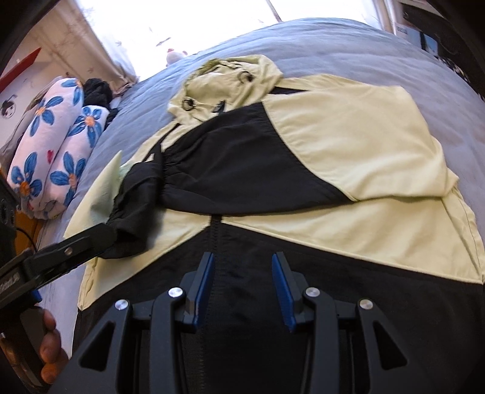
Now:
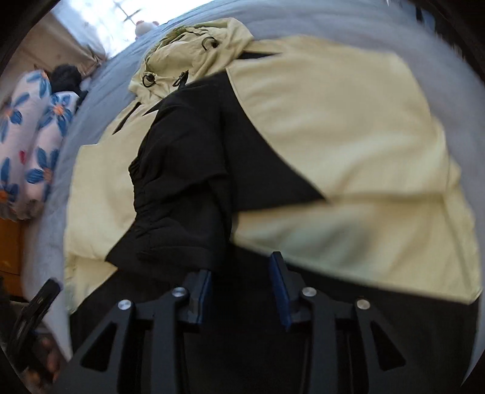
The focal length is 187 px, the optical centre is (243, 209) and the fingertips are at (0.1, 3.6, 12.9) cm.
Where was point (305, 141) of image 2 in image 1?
[330, 159]
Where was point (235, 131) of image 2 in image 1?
[270, 150]
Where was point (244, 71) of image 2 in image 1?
[277, 104]
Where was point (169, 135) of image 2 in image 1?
[210, 149]
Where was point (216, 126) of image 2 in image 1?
[254, 145]
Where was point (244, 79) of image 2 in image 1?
[278, 111]
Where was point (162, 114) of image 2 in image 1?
[205, 132]
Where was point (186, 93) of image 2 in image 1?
[227, 118]
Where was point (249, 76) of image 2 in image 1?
[282, 108]
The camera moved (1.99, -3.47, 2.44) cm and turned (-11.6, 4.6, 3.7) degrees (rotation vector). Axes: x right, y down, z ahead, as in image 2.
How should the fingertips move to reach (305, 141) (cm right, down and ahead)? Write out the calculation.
Match in image 1: (330, 159)
Lens distortion: significant, but it mostly cancels in the depth
Without the rotation = (330, 159) rotated by (11.6, -4.6, -3.7) degrees = (314, 113)
Shift in y = 113 - 141 = -28 px
Pixels from centre = 113 - 209 = -96 px
Depth = (focal length * move down - pixels from centre * move ahead) / shift = (187 * (-3.47) - (-96) * 2.44) / (-28) = (-648.89 - (-234.24)) / (-28) = -414.65 / (-28) = 14.8 cm
Right of the camera: about 5.4 cm
Down from the camera: about -5.9 cm
From the fingertips = (right, down, depth) - fingertips = (5.4, -5.9, 14.8) - (0.1, 3.6, 12.9) = (5.3, -9.5, 1.9) cm
Between the fingers? no
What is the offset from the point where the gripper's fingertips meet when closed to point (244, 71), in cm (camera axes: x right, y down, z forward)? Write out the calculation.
Match in image 1: (277, 104)
Lens distortion: too large to triangulate
Depth: about 18.3 cm
Right of the camera: about 0.1 cm
Down from the camera: about -17.0 cm
From the fingertips = (right, down, depth) - fingertips = (0.1, -17.0, 18.3) - (0.1, 3.6, 12.9) = (0.0, -20.6, 5.4) cm
Between the fingers? no
